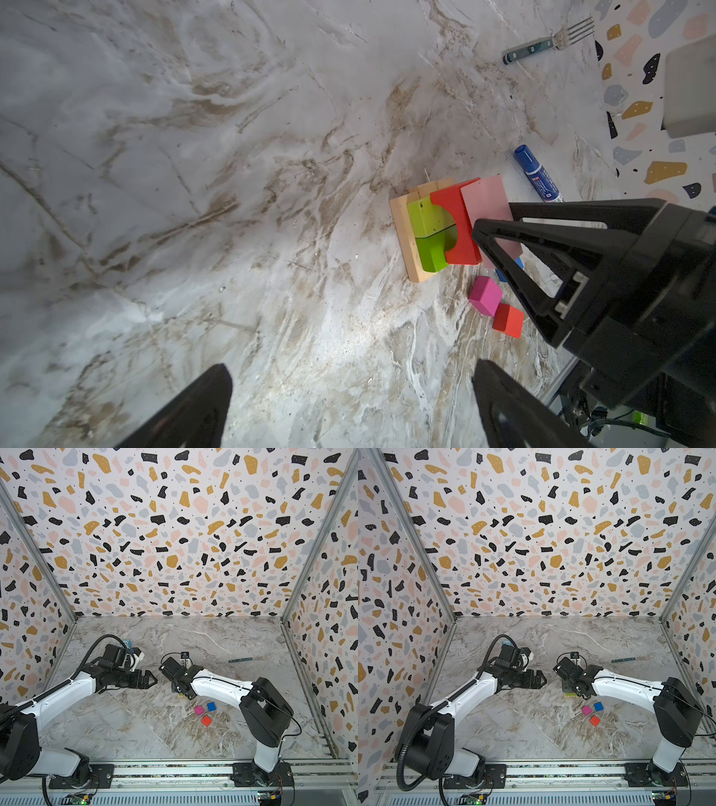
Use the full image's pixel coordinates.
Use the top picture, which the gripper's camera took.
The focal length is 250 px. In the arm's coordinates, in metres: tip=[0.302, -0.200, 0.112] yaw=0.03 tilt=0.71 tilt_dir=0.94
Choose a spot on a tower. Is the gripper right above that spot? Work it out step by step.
Tower: at (424, 224)
Where the gripper would land: (286, 320)
Offset right in the picture ≈ 0.108 m
Offset up in the picture ≈ 0.068 m
Picture right, in the arm's axes = (cos(yaw), sin(yaw)) = (cos(0.03), sin(0.03)) = (1.000, 0.030)
Picture up, in the arm's axes = (-sin(yaw), cos(yaw)) = (-0.030, 1.000)
Move = offset right * picture right + offset up * picture up = 0.108 * (1.000, 0.030) + 0.068 * (-0.030, 1.000) = (0.106, 0.071) m
Goal = tip + move = (0.302, -0.200) + (0.106, 0.071) = (0.408, -0.129) m
Distance to move = sqrt(0.106^2 + 0.071^2) = 0.128 m
Lined up (within 0.02 m)? 0.128 >= 0.02, so no
